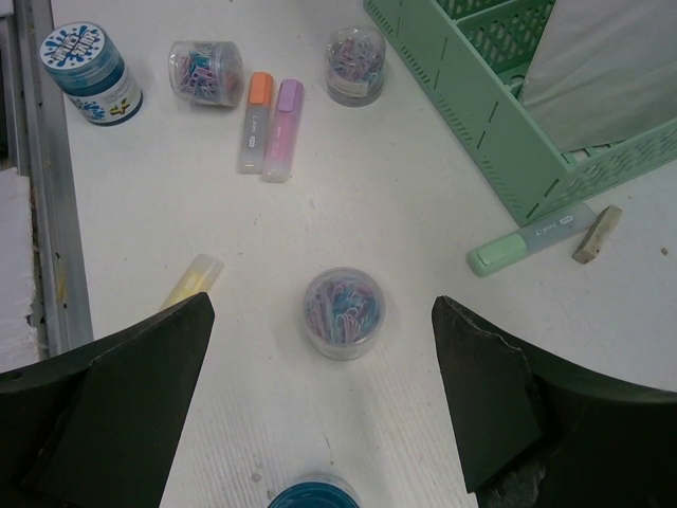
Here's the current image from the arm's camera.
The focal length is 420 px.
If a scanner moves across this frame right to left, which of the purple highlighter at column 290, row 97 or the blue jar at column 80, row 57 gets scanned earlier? the purple highlighter
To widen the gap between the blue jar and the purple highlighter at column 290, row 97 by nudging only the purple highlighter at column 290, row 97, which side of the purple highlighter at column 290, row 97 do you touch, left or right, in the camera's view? left
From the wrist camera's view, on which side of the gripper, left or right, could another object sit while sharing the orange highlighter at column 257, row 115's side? left
